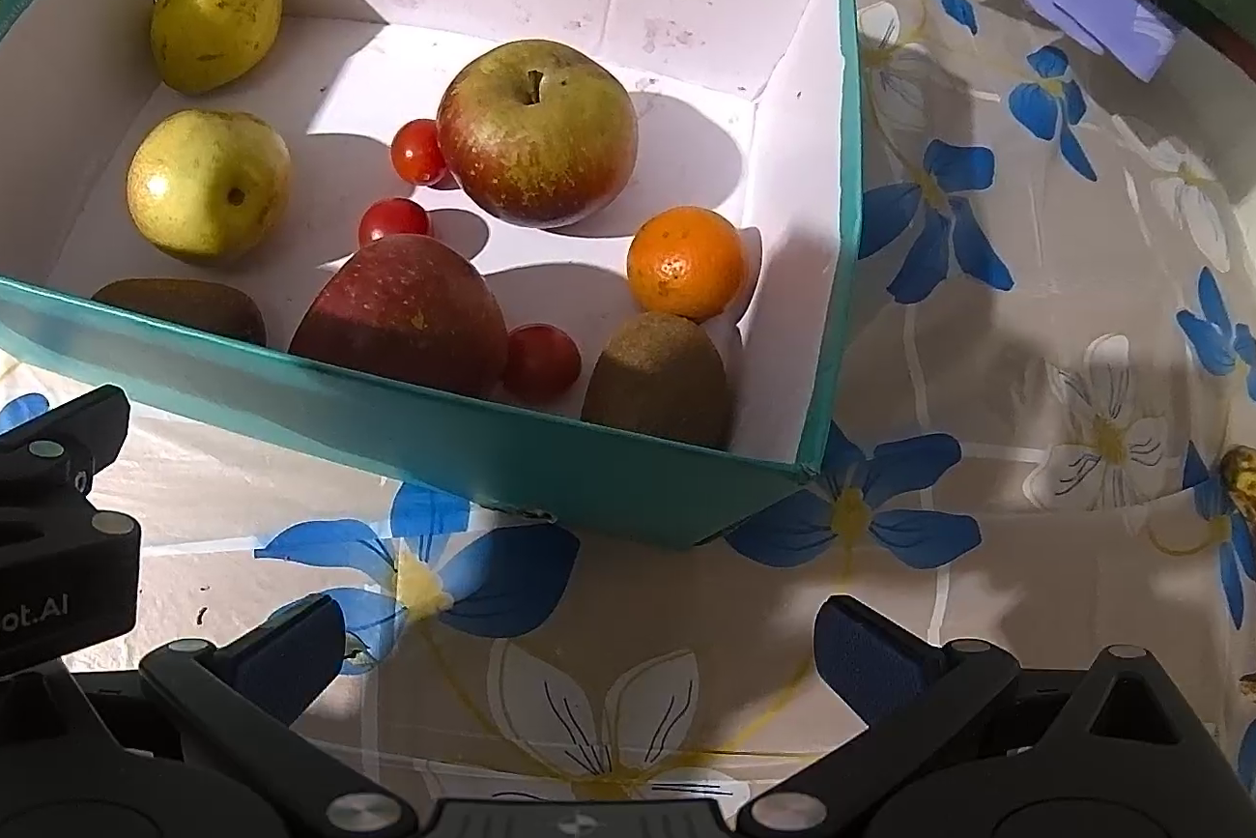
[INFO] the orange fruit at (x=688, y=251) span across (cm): 4.0
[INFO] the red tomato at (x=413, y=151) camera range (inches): 10.0
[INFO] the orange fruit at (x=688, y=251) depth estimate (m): 0.231
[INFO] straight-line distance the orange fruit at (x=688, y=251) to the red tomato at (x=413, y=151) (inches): 4.4
